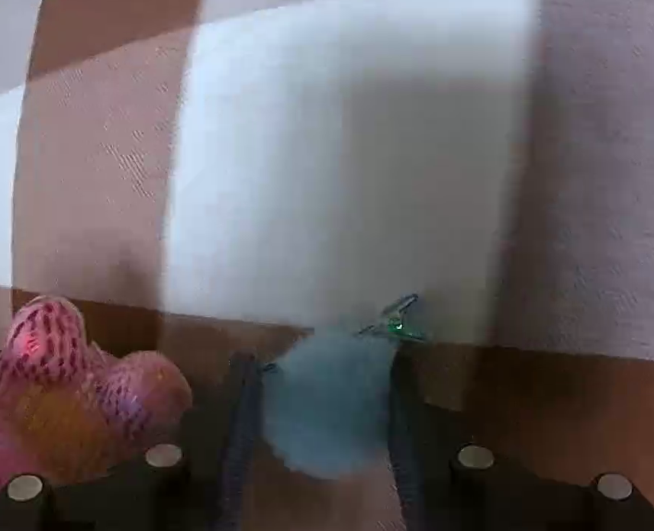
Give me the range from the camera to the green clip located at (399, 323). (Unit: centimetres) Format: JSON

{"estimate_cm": 12.9}

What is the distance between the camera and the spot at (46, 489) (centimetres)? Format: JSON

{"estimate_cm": 6.5}

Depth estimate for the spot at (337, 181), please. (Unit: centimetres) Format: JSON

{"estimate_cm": 13.1}

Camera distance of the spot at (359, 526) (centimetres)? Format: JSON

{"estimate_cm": 14.5}

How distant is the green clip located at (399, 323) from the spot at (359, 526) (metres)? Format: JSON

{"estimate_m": 0.077}

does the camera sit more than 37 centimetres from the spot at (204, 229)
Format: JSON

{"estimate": false}

